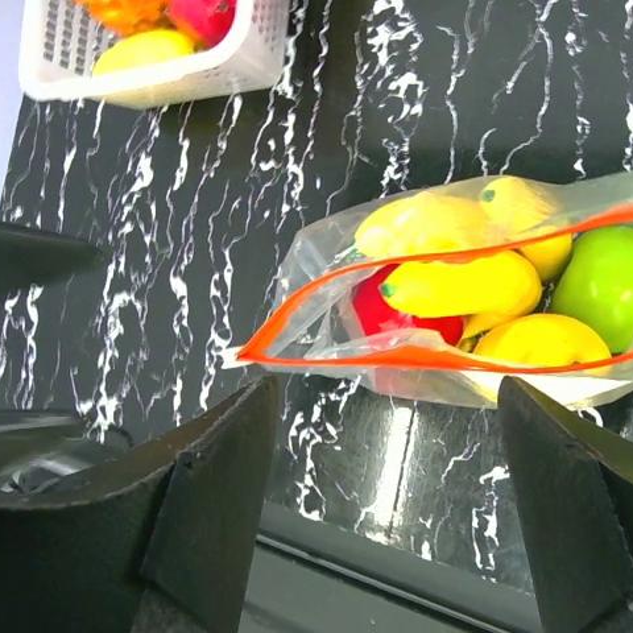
Could you tell me how far to the left or right the red apple located at (x=205, y=20) is from the fingers?
(1) 15.7 centimeters to the right
(2) 15.7 centimeters to the left
2
At what distance from the camera does the green apple located at (x=603, y=289) appear?
(1) 49.0 centimeters
(2) 28.9 centimeters
(3) 83.0 centimeters
2
Is the green apple located at (x=603, y=289) further left than the gripper is?
(1) No
(2) Yes
1
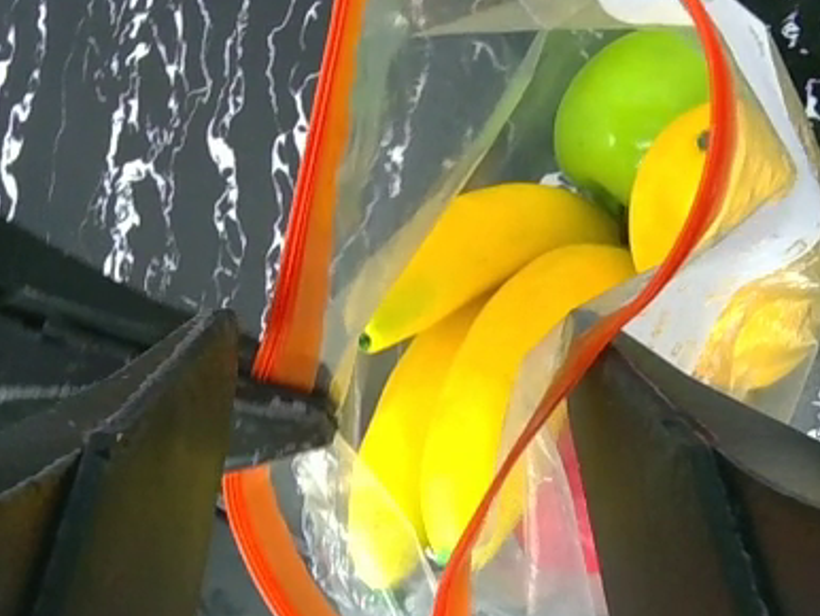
Could you tell me how far to the left or right the green apple is from the fingers?
(1) 8.6 centimeters to the right
(2) 8.6 centimeters to the left
1
At what distance from the camera does the green apple appear?
(1) 106.7 centimeters
(2) 29.0 centimeters
(3) 69.1 centimeters
(4) 44.7 centimeters
2
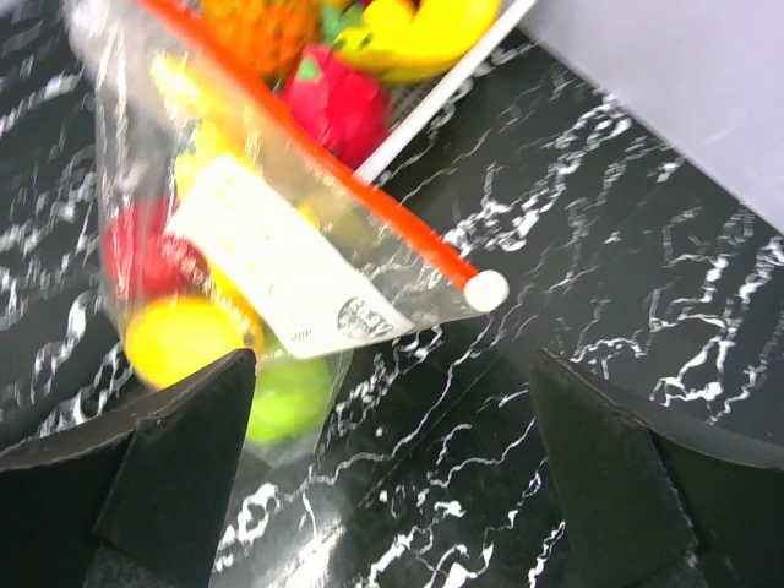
Could you tell me how far to the left or right the orange-red zipper is from the fingers?
(1) 10.1 centimeters to the left
(2) 10.1 centimeters to the right
1
At what distance from the camera does the green apple appear?
(1) 134.7 centimeters
(2) 65.4 centimeters
(3) 31.8 centimeters
(4) 15.4 centimeters
3
